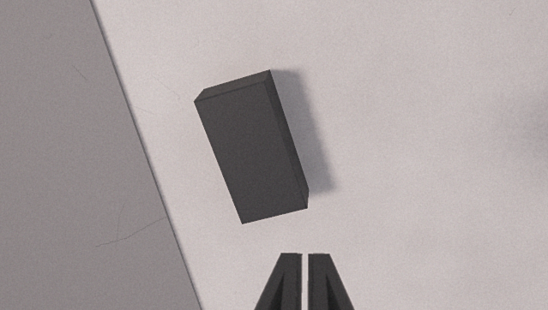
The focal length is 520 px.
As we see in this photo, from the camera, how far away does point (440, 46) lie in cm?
17.2

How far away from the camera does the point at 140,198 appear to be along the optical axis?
0.202 m

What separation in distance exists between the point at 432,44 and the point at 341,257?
0.289 feet

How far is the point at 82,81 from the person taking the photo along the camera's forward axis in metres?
0.186

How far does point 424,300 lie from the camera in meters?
0.210

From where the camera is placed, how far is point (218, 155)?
176 mm

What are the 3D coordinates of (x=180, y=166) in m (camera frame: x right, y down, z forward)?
(-0.035, 0.004, 0.197)

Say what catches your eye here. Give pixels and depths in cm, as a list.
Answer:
- block (254, 146): 17.3 cm

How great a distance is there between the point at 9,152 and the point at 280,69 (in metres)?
0.107

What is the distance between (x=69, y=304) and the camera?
8.86 inches

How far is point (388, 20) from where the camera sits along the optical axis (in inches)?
6.69

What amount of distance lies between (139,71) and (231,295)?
0.098 m

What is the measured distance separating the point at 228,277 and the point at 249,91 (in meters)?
0.087

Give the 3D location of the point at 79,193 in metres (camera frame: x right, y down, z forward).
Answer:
(-0.075, 0.015, 0.204)

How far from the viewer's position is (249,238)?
20.6 centimetres
